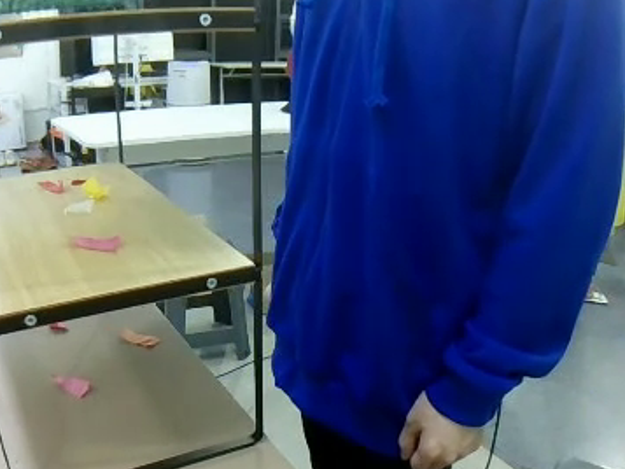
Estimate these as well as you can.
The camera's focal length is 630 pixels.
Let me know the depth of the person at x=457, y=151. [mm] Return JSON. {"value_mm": 547}
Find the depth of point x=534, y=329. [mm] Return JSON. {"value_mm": 516}
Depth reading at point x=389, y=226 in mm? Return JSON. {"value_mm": 601}
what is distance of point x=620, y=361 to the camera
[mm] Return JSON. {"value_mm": 2314}
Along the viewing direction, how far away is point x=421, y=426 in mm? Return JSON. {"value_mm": 575}
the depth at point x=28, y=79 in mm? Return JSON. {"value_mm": 5887}
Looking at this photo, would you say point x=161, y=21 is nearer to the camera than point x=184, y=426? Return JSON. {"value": true}
